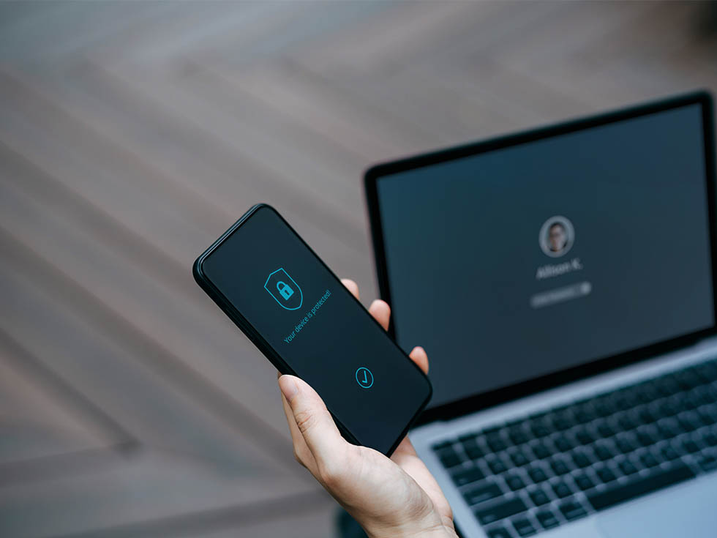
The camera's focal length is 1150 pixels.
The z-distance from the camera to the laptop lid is 0.902 m.
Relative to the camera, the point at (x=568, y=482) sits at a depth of 0.851 m.
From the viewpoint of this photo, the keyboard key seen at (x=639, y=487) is 0.845 m away.
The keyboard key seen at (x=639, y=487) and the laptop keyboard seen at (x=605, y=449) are 0.041 m apart.
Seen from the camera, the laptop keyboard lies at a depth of 0.871 m.
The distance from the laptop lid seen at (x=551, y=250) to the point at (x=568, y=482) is 0.181 m.
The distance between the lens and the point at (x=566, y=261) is 0.910 m.
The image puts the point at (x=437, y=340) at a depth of 0.892 m.
